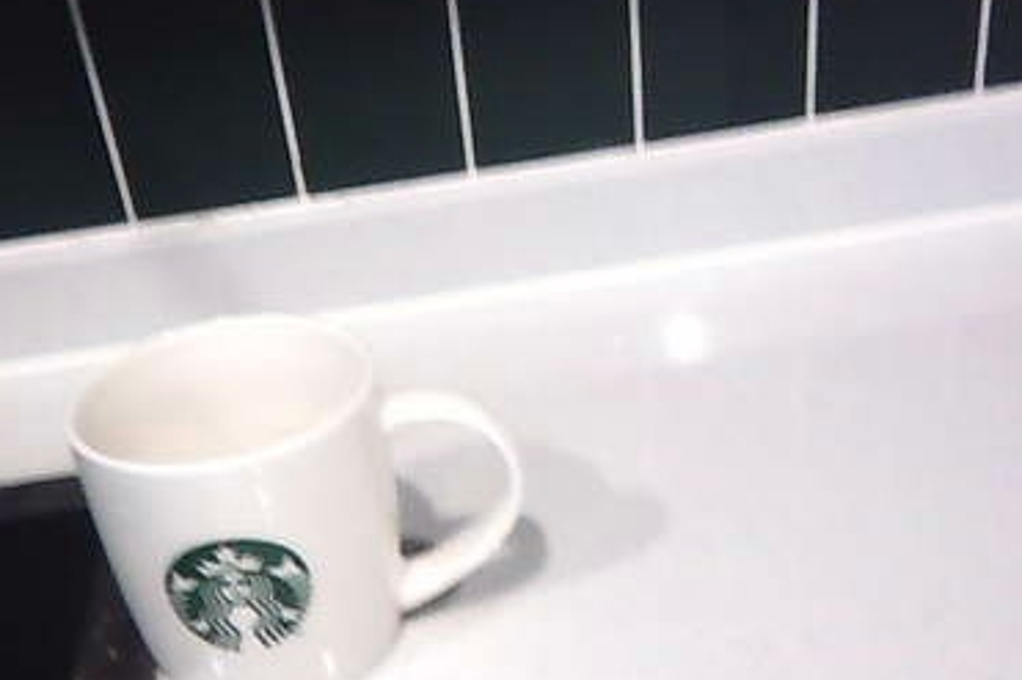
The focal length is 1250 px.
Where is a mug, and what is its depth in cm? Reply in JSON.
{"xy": [210, 571], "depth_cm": 33.0}
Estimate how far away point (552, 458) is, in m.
0.461
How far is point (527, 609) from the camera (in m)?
0.391
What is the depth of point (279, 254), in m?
0.566
